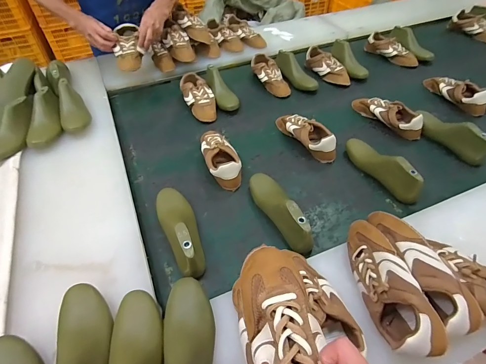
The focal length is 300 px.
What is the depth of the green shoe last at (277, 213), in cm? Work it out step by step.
Opposite edges: (253, 174), (312, 249)
Actual size ≈ 20.9 cm
Size in pixels = √((312 - 253)² + (249 - 174)²) = 95 px
Depth = focal length × actual size / size in pixels = 300 × 20.9 / 95 = 66.0 cm
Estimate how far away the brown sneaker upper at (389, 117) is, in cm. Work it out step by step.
Opposite edges: (352, 101), (420, 137)
Actual size ≈ 23.2 cm
Size in pixels = √((420 - 352)² + (137 - 101)²) = 77 px
Depth = focal length × actual size / size in pixels = 300 × 23.2 / 77 = 90.4 cm
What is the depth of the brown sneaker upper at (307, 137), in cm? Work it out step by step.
Opposite edges: (279, 116), (334, 160)
Actual size ≈ 19.8 cm
Size in pixels = √((334 - 279)² + (160 - 116)²) = 70 px
Depth = focal length × actual size / size in pixels = 300 × 19.8 / 70 = 84.9 cm
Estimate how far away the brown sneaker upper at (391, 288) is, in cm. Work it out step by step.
Opposite edges: (352, 223), (436, 356)
Actual size ≈ 25.7 cm
Size in pixels = √((436 - 352)² + (356 - 223)²) = 157 px
Depth = focal length × actual size / size in pixels = 300 × 25.7 / 157 = 49.1 cm
